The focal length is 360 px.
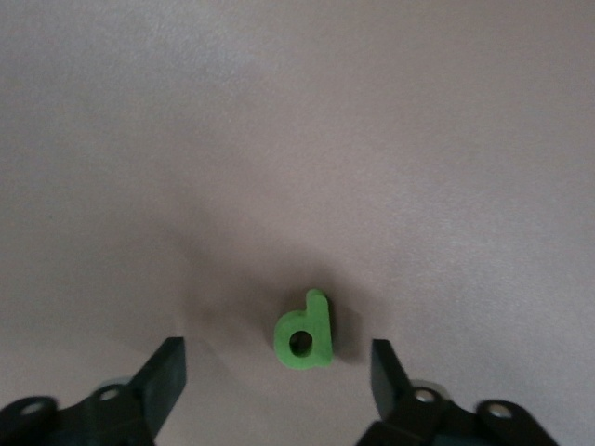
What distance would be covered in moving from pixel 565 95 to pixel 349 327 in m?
0.131

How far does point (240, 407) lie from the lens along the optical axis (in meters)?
0.163

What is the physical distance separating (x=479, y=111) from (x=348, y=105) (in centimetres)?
5.3

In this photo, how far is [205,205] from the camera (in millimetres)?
149

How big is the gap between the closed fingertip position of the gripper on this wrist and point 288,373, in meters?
0.007

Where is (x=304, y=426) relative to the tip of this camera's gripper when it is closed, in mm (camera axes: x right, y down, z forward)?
(12, 30, 1)

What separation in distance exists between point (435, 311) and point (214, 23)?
0.149m

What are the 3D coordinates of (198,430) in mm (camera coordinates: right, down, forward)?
(-47, 94, 164)

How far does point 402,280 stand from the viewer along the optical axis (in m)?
0.155

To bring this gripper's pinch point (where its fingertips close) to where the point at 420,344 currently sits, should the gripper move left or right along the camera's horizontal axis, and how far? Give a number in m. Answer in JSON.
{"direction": "right", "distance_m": 0.064}

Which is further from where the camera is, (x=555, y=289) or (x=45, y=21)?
(x=555, y=289)

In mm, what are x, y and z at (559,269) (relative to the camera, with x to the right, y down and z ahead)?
(113, 19, 156)

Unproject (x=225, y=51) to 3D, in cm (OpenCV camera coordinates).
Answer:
(-2.9, -6.8, 13.9)

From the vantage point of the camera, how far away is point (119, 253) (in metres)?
0.151

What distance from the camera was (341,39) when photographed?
14.0cm

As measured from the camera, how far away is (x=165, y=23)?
0.138 metres

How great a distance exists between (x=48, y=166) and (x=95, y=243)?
0.036 metres

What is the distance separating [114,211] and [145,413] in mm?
79

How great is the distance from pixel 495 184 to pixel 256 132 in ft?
0.333

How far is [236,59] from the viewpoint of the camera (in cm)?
14.0

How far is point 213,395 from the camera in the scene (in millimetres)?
162

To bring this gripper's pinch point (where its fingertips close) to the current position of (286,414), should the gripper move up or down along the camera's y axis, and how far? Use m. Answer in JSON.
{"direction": "down", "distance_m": 0.024}

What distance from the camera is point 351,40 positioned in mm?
140
